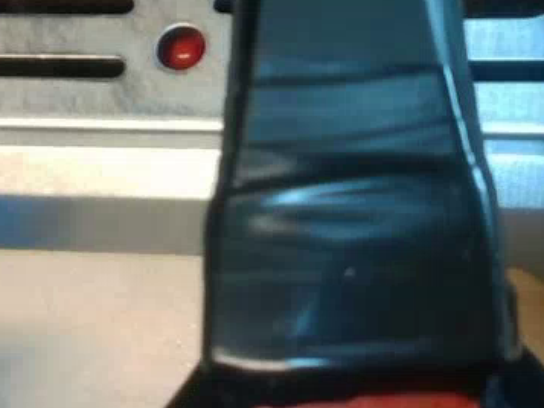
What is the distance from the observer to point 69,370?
0.251 meters

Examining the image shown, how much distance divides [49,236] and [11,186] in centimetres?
2.7

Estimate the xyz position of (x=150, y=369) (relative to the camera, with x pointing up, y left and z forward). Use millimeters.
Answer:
(-43, 31, 247)

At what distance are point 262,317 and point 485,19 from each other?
0.433 ft

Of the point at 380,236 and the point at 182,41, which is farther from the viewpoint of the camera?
the point at 182,41

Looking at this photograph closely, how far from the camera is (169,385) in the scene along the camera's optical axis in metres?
0.244

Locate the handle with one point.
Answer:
(352,79)

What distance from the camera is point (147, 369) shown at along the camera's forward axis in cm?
24.7

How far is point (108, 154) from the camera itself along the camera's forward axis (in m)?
0.206

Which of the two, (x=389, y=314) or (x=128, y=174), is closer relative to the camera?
(x=389, y=314)

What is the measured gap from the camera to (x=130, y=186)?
0.676 ft

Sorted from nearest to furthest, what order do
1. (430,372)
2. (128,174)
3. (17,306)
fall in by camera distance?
1. (430,372)
2. (128,174)
3. (17,306)

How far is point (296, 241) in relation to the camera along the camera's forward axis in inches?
3.27

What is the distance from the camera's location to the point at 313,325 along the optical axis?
81 mm

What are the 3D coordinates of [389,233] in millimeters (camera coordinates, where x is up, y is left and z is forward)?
(-3, -10, 82)

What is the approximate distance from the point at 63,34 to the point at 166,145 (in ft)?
0.122

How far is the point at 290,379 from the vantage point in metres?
0.081
